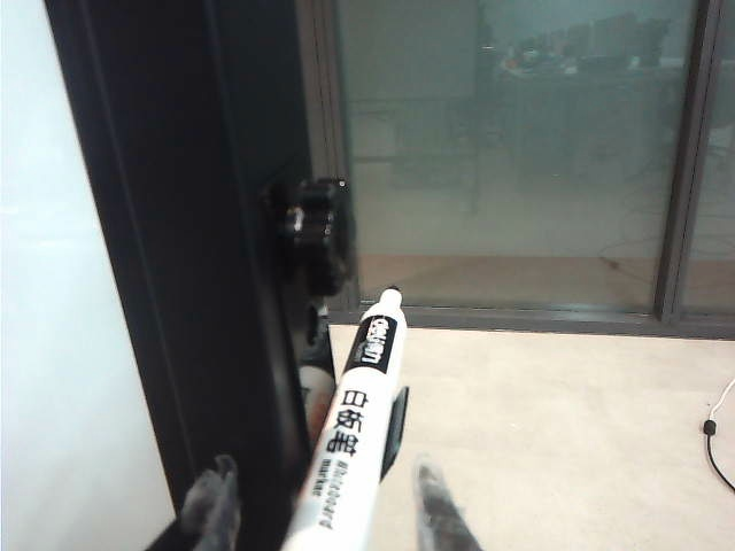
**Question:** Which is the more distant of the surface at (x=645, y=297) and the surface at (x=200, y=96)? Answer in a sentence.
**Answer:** My answer is the surface at (x=645, y=297).

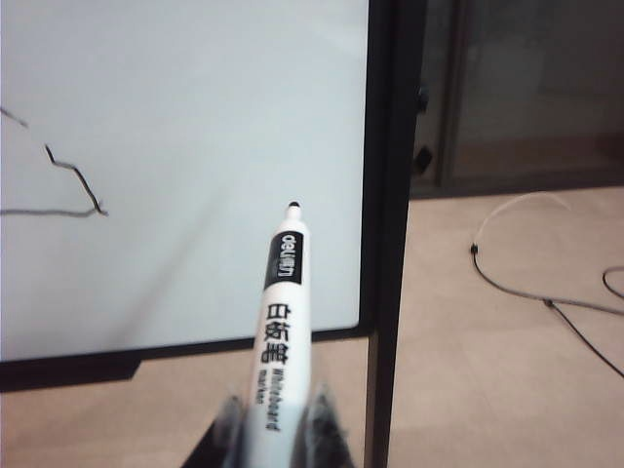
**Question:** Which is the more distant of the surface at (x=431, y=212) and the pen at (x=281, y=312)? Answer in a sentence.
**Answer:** My answer is the surface at (x=431, y=212).

